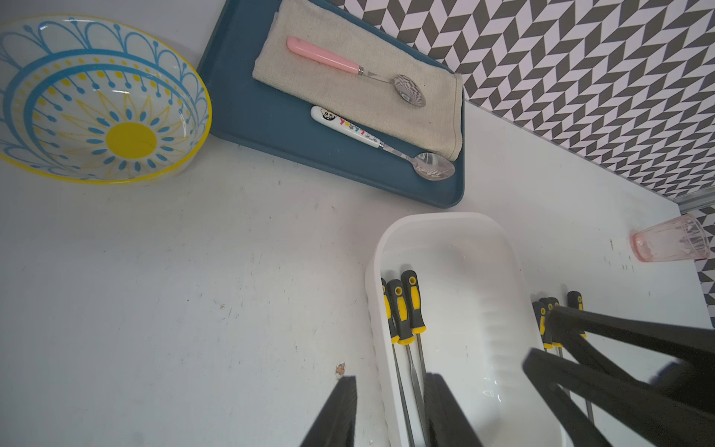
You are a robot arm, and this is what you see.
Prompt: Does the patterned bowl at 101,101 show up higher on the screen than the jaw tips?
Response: Yes

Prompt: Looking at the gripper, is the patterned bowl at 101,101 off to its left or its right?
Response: Left

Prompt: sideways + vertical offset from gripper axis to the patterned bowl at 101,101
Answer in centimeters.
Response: Left 24.0 centimeters; up 8.8 centimeters

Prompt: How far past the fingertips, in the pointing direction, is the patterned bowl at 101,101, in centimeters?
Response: 18.5 centimeters

